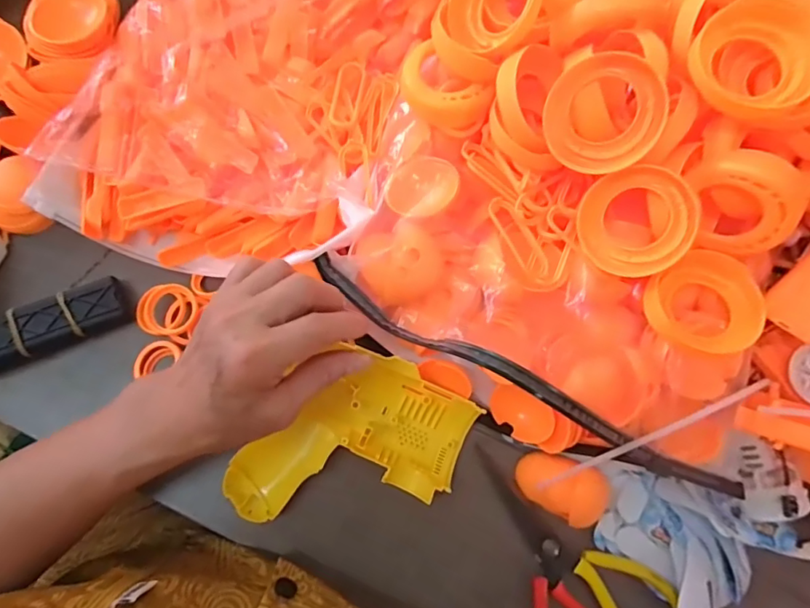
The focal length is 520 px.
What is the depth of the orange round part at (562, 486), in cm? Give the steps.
Edge pixels: (520, 458), (605, 511)
Real size ≈ 6.1 cm
Size in pixels = √((605 − 520)² + (511 − 458)²) = 100 px
Depth = focal length × real size / size in pixels = 520 × 6.1 / 100 = 31.7 cm
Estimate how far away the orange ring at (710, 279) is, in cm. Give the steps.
Edge pixels: (642, 302), (765, 302)
Real size ≈ 6.7 cm
Size in pixels = 765 − 642 = 123 px
Depth = focal length × real size / size in pixels = 520 × 6.7 / 123 = 28.3 cm
